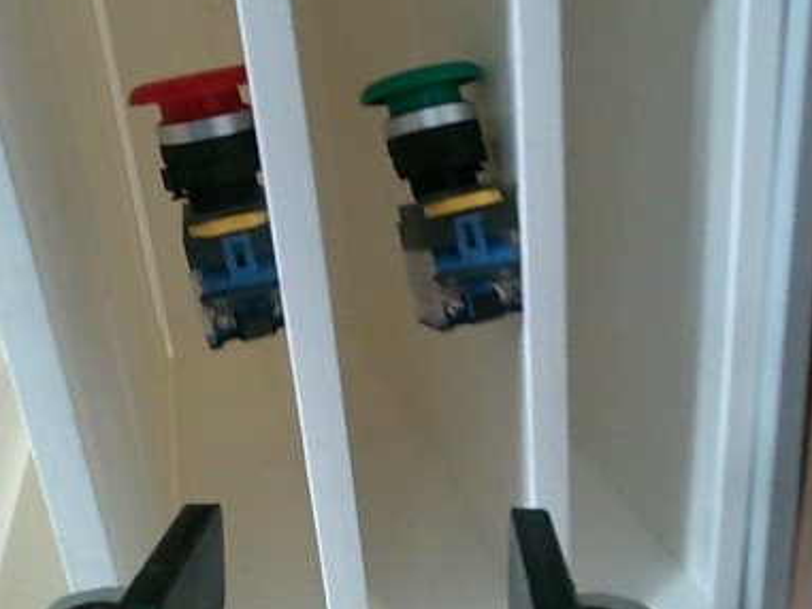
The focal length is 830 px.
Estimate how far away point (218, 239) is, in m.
0.226
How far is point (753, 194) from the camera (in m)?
0.239
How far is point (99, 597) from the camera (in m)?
0.122
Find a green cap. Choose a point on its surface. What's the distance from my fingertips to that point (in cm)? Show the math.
Where the fingertips would meet: at (361, 576), depth: about 16.4 cm
Green cap: at (423, 86), depth: about 23.9 cm
Forward = object depth - fingertip depth = 23.9 - 16.4 = 7.5 cm
Right of the fingertips: about 1.3 cm
Down from the fingertips: about -11.4 cm
Straight-line distance = sqrt(forward^2 + right^2 + down^2) = sqrt(7.5^2 + 1.3^2 + (-11.4)^2) = 13.7 cm
